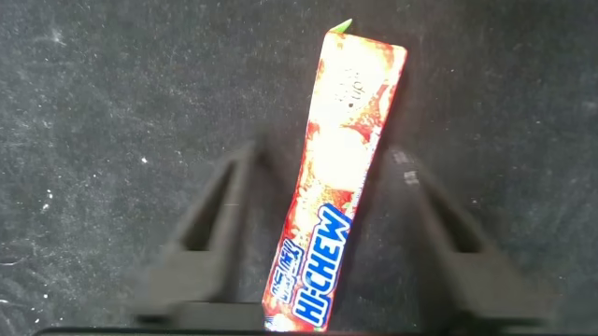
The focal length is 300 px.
Q: Please report the distance between the lens and the spot at [349, 55].
A: Approx. 0.106 m.
Q: Give me the depth of the spot at [389, 273].
A: Approx. 0.138 m.
Q: What distance separates the spot at [349, 55] from the spot at [281, 153]?
A: Approx. 0.047 m.
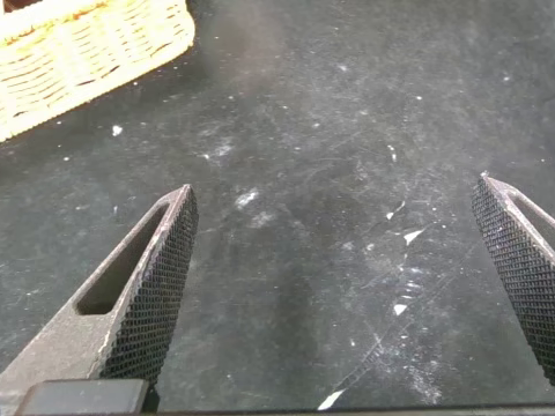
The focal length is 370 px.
Q: Please report the distance between the lens and the spot at [78, 180].
A: Approx. 0.221 m.
Q: Give me the depth of the spot at [83, 75].
A: Approx. 0.221 m.
Q: What distance separates the spot at [456, 376] from the spot at [475, 95]?
A: Approx. 0.206 m.
